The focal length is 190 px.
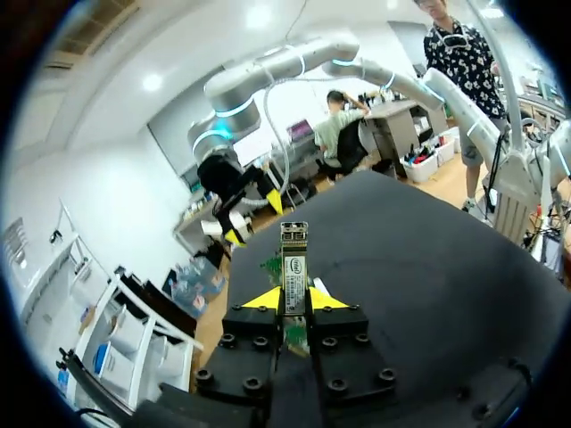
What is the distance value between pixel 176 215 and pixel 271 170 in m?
1.810

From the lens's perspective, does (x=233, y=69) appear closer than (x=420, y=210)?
Yes

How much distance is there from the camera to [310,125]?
257.8cm

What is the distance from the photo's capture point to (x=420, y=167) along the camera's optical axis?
4.970 feet

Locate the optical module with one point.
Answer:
(293, 259)

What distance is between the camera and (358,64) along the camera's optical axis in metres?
0.428

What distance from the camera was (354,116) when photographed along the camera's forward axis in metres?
1.558

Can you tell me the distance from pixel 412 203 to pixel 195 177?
3486mm

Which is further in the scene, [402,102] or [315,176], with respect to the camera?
[315,176]

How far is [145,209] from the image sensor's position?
208.7 centimetres

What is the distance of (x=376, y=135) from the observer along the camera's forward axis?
188.5 centimetres

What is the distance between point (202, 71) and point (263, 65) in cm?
291.0

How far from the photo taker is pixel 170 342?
1.186 metres

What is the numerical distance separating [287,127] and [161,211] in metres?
2.373

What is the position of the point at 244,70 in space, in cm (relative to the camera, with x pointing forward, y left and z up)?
(30.5, 10.8, 32.0)

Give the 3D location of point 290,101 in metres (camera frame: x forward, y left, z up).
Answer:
(2.612, 0.066, 1.886)

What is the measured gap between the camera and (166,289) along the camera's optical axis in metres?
1.798
